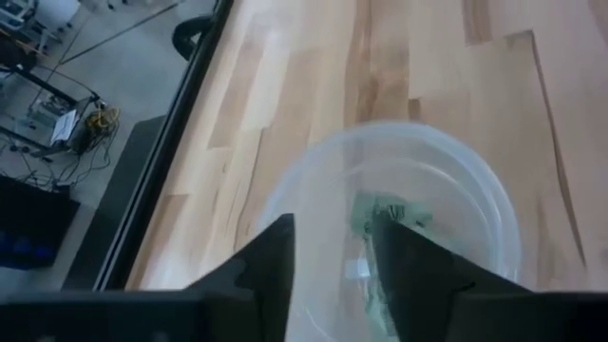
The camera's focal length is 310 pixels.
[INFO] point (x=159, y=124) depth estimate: 2113 millimetres
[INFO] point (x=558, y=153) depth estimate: 177 millimetres
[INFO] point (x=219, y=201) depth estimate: 294 millimetres
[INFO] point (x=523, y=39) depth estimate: 219 millimetres
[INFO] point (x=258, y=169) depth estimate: 288 millimetres
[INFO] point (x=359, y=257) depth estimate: 202 millimetres
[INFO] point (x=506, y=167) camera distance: 187 millimetres
